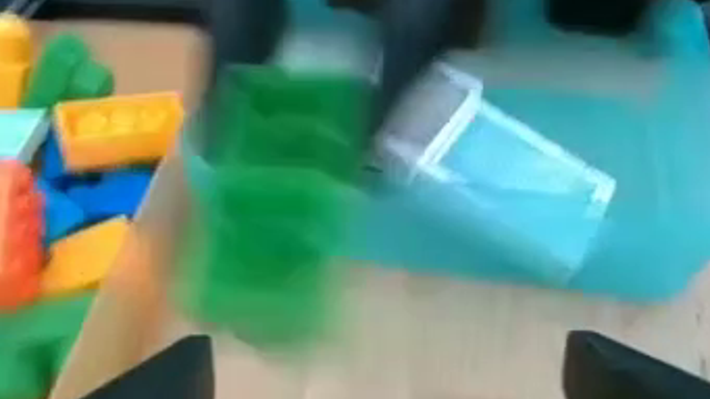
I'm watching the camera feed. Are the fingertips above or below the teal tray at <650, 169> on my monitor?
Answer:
below
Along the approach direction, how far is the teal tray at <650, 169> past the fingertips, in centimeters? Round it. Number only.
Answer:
27
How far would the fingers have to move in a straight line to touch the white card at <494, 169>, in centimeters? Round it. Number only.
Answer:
24
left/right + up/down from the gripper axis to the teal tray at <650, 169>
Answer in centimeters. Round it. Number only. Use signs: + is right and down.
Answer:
(17, 4)
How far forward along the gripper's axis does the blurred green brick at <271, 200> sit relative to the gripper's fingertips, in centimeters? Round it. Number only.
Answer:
3
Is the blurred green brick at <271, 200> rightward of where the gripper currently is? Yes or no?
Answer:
no
